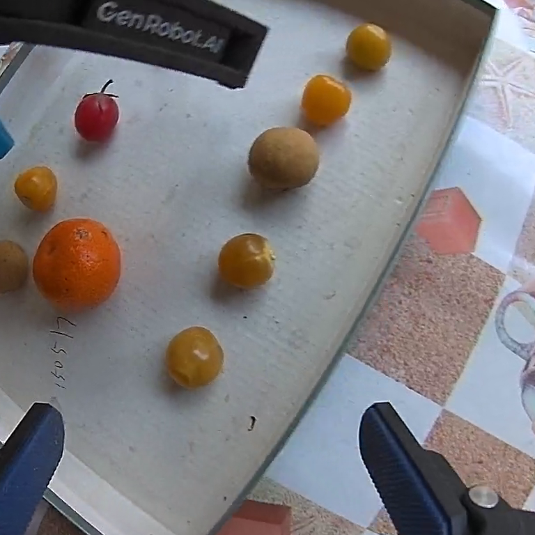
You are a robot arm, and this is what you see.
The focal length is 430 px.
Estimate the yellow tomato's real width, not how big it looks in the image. 2.3 centimeters
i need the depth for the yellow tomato 16.2 centimeters
